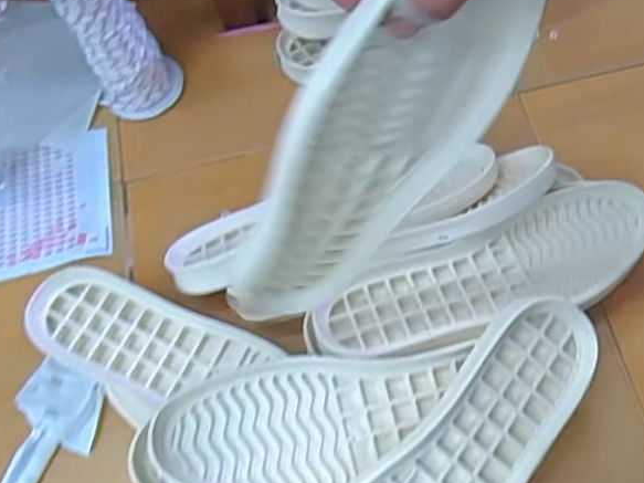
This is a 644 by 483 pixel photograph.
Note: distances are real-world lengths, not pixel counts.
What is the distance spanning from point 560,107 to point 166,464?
46.7 cm

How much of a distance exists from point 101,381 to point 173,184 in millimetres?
211

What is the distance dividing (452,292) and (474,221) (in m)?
0.060

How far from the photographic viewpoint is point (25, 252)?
66.0cm

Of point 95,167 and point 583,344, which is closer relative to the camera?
point 583,344

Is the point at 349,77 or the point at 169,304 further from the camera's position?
the point at 169,304

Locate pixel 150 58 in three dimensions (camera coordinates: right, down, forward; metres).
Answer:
(-0.160, -0.174, 0.667)

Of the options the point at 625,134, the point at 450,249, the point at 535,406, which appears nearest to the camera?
the point at 535,406

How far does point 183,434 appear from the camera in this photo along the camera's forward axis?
1.528 feet

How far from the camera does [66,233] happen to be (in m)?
0.660

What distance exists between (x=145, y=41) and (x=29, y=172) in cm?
17.2

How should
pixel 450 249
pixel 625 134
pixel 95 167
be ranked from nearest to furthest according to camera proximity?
pixel 450 249 < pixel 625 134 < pixel 95 167

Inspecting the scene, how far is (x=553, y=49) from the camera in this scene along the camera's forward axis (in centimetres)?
67.3

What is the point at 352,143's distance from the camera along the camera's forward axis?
0.337 m

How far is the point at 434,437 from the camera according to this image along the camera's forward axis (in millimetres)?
448

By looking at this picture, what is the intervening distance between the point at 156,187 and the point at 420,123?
1.304ft

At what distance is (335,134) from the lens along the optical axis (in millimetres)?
328

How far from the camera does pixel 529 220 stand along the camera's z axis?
0.549 meters

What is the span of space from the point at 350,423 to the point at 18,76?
519 millimetres

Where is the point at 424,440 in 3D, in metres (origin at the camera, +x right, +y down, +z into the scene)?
(0.070, 0.135, 0.448)

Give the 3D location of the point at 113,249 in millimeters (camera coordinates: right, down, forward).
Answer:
(-189, 7, 647)

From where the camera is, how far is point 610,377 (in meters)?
0.529

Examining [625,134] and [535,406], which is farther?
[625,134]
